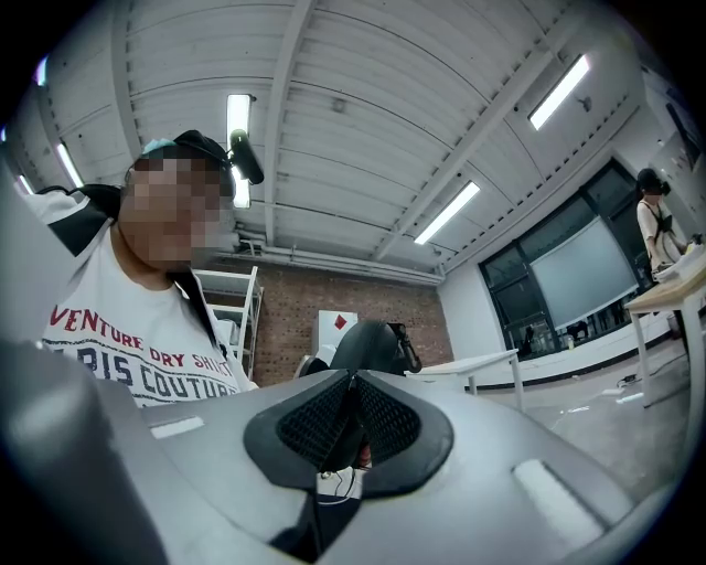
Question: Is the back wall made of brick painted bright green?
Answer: No, it's brown brick.

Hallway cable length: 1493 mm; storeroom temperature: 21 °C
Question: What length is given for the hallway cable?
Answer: 1493 mm

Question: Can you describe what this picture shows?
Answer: A fisheye view past a gripper shows a person in a white printed shirt and dark cap on the left, another person by a table on the right, and a room with a brick wall and a white ceiling with strip lights.

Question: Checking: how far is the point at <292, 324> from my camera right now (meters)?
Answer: Roughly 2.61 metres from the viewpoint.

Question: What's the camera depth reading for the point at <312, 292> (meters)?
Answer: About 2.98 metres.

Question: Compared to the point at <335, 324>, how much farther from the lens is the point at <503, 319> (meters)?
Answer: Estimated 0.51 metres.

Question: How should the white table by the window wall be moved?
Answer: Lift it from both ends, keeping it level.

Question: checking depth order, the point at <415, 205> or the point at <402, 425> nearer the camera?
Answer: Should be the point at <402, 425>.

